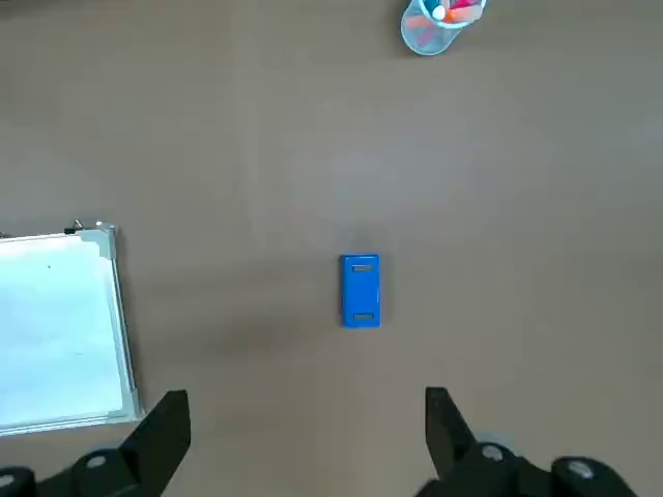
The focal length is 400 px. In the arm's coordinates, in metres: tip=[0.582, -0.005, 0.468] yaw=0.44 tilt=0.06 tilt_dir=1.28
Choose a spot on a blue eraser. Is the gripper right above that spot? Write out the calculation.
Blue eraser: at (362, 291)
Spot straight below the gripper: (316, 265)
Offset right in the picture ≈ 0.067 m
Offset up in the picture ≈ -0.037 m
Picture right, in the arm's axes = (cos(yaw), sin(yaw)) = (cos(0.44), sin(0.44)) = (0.905, 0.426)
Picture up, in the arm's axes = (-sin(yaw), cos(yaw)) = (-0.426, 0.905)
Move = offset right * picture right + offset up * picture up = 0.067 * (0.905, 0.426) + (-0.037) * (-0.426, 0.905) = (0.076, -0.005) m
Goal = tip + move = (0.582, -0.005) + (0.076, -0.005) = (0.658, -0.010) m
Length of the move = sqrt(0.076^2 + (-0.005)^2) = 0.076 m
Lined up (within 0.02 m)? 0.076 >= 0.02, so no
